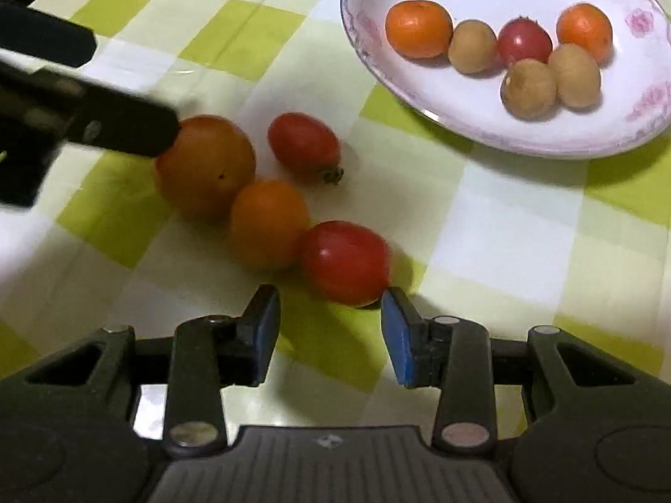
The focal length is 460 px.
how far away is the small red tomato @ 343,259 from the red cherry tomato @ 522,38
Looks like 13.6 cm.
How wide should I open the fingers to get around the small red tomato @ 343,259?
Just about 3.3 cm.
depth of the red cherry tomato @ 522,38
Its depth is about 19.8 cm.
